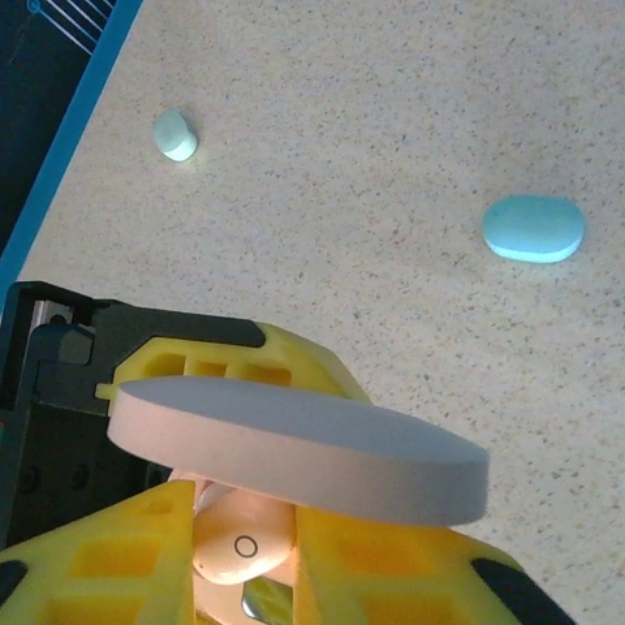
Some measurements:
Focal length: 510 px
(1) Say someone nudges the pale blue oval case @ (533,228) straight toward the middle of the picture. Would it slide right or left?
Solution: left
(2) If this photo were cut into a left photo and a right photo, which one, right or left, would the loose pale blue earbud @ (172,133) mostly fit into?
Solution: left
